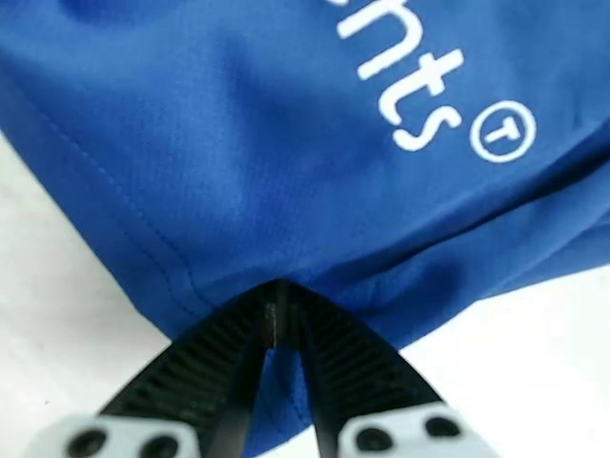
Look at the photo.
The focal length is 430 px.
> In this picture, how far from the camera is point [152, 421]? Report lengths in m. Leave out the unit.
0.078
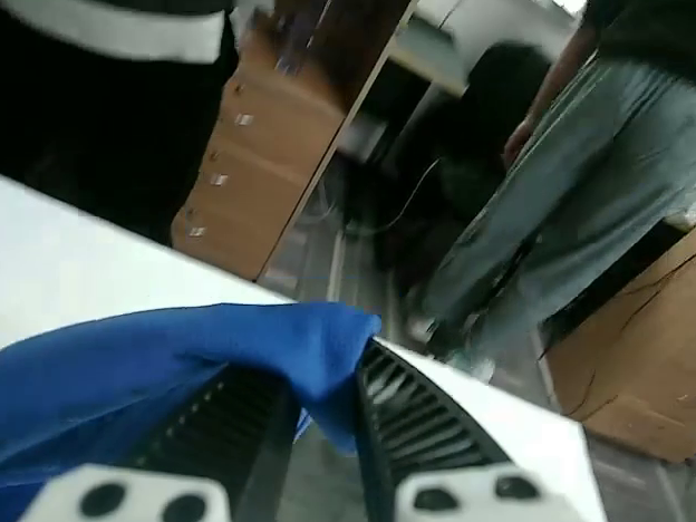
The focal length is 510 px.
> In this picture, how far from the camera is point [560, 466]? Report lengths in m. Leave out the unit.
0.581
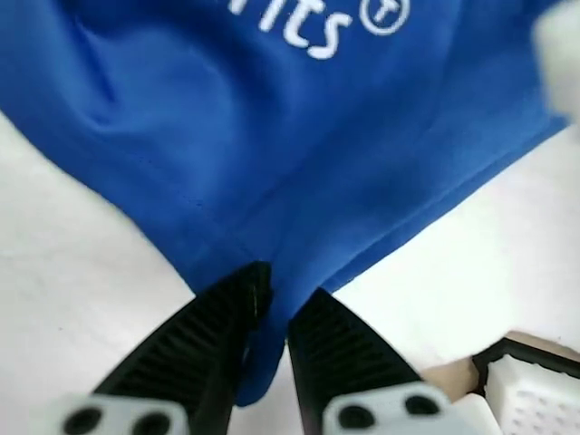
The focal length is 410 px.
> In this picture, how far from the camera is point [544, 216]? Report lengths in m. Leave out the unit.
0.149
